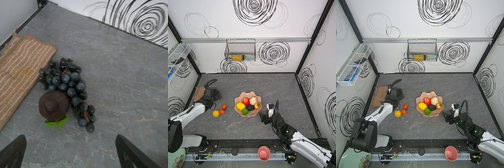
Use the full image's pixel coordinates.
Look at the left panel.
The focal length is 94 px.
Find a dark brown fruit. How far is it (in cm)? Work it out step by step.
Location: (54, 106)
Opposite edges: (38, 109), (69, 102)
Size in pixels = sqrt((69 - 38)**2 + (109 - 102)**2) = 32 px
Actual size ~ 5.7 cm
Depth = focal length * actual size / size in pixels = 94 * 5.7 / 32 = 16.7 cm
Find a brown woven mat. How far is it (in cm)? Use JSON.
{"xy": [3, 87], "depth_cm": 21.5}
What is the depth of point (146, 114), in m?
0.23
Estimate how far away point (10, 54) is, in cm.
25.0
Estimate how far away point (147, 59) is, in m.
0.30
